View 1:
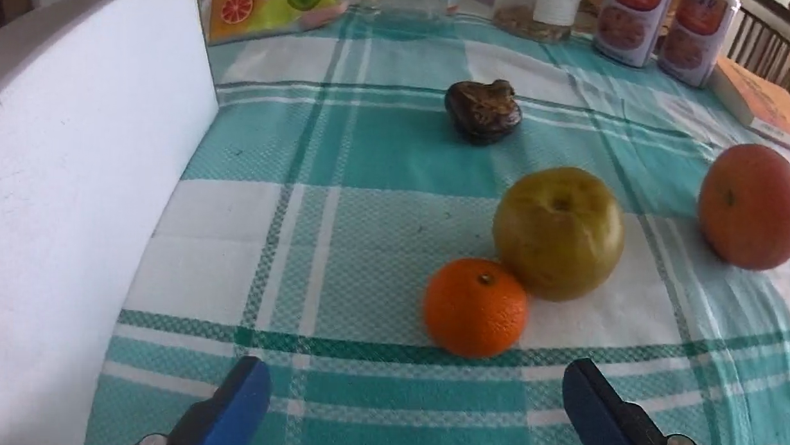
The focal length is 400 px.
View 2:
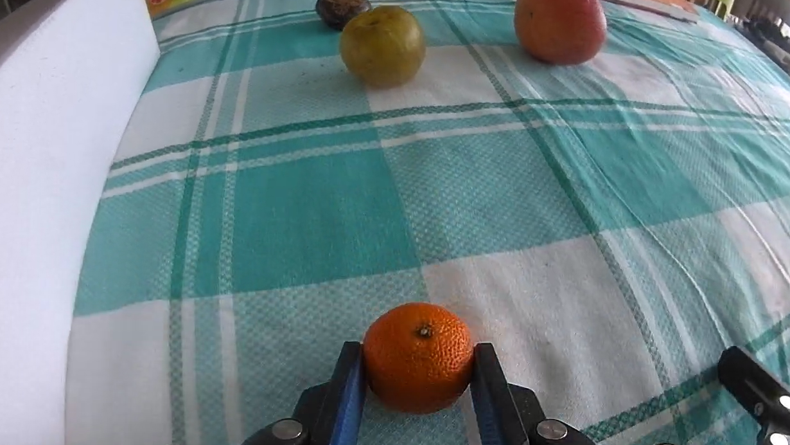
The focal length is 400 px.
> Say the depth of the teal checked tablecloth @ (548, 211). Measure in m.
0.173m
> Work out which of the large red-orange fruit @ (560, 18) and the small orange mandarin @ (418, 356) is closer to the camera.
the small orange mandarin
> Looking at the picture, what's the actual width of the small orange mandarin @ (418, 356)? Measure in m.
0.031m
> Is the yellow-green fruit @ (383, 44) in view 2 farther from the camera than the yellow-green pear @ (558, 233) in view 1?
yes
